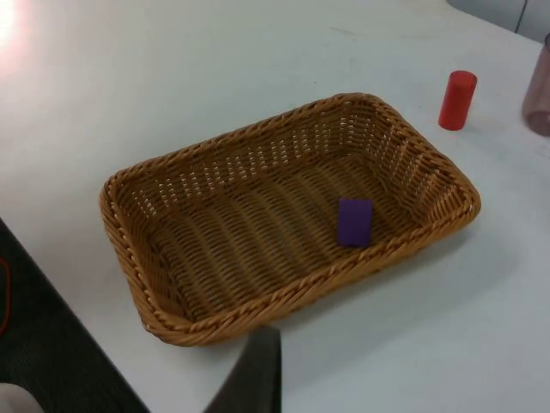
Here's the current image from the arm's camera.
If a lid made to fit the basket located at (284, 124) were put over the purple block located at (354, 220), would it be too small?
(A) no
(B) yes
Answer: A
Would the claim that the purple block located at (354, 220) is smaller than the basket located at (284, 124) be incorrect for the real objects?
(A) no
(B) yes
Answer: A
